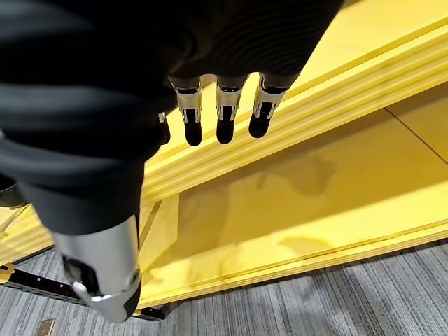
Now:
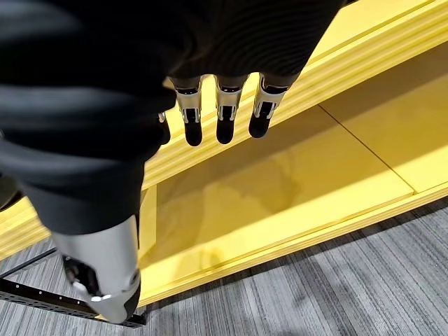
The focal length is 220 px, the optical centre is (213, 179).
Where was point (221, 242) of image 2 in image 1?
[246, 247]
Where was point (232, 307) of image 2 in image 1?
[254, 313]
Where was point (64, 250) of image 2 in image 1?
on the gripper
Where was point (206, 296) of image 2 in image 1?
[226, 299]
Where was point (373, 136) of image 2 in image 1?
[438, 134]
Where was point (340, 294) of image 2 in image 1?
[380, 314]
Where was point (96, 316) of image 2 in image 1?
hidden
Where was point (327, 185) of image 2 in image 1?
[376, 192]
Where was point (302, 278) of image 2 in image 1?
[336, 292]
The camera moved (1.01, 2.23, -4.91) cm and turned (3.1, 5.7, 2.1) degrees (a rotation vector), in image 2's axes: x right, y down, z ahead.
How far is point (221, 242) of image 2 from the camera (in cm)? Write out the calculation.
Same point in image 1: (246, 247)
Lens distortion: small
Corrected for the turn = (246, 247) rotated by (-3.1, -5.7, -2.1) degrees = (227, 259)
Disparity in y = 259 - 242 = 17 px
Pixels from centre = 259 - 179 = 80 px
Depth = (focal length × move down - pixels from centre × move ahead) / disparity = (220 × 2.23 - 80 × (-4.91)) / 17 = (490.6 - (-392.8)) / 17 = 883.4 / 17 = 52.0 cm
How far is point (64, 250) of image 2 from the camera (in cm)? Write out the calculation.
Same point in image 1: it moves with the camera, so can't triangulate
Estimated depth ≈ 6.3 cm
